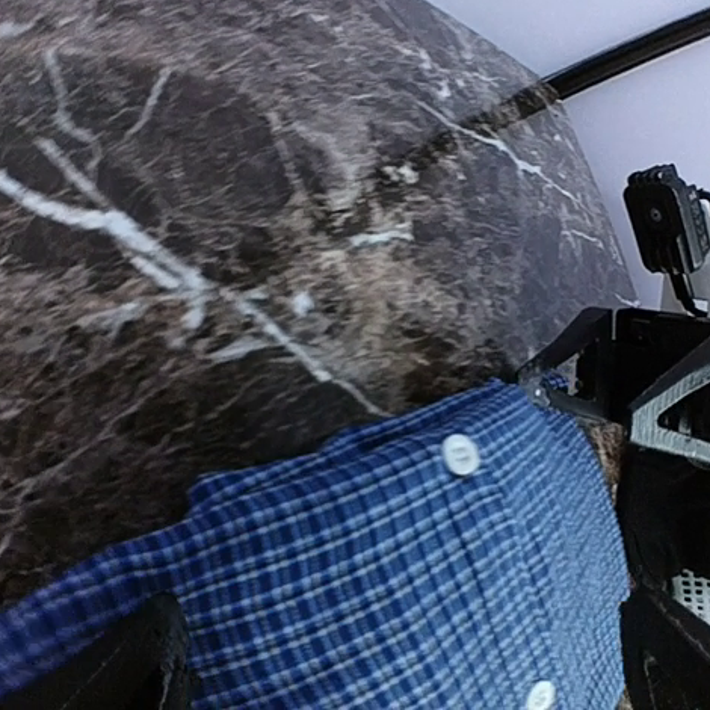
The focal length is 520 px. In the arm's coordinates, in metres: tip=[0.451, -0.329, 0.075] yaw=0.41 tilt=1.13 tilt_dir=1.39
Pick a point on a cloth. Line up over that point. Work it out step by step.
Cloth: pixel (351, 574)
Going straight down, the gripper lands at: (323, 616)
Error right in the image ≈ 0.008 m
Error up in the image ≈ 0.009 m
Image right, in the arm's axes = (cos(yaw), sin(yaw)) = (cos(0.41), sin(0.41)) = (0.917, 0.399)
Image up, in the arm's axes = (-sin(yaw), cos(yaw)) = (-0.399, 0.917)
Move = error right × image right + error up × image up = 0.008 × (0.917, 0.399) + 0.009 × (-0.399, 0.917) = (0.004, 0.011) m
Target = tip + move = (0.451, -0.329) + (0.004, 0.011) = (0.455, -0.318) m
Distance to move = √(0.004² + 0.011²) = 0.012 m
Already lined up (within 0.02 m)? 0.012 < 0.02, so yes
